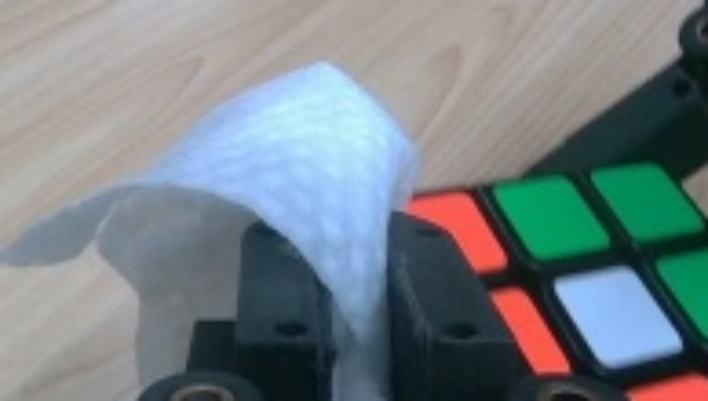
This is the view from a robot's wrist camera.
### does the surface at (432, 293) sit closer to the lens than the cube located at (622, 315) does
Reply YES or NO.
YES.

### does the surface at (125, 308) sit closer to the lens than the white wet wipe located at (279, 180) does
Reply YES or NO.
NO.

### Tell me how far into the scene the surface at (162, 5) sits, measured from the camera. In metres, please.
Approximately 0.296 metres.

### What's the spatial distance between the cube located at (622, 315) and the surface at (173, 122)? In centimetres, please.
Approximately 17.4 centimetres.

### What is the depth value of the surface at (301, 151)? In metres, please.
Approximately 0.093 metres.

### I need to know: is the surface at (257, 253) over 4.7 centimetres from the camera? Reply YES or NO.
YES.

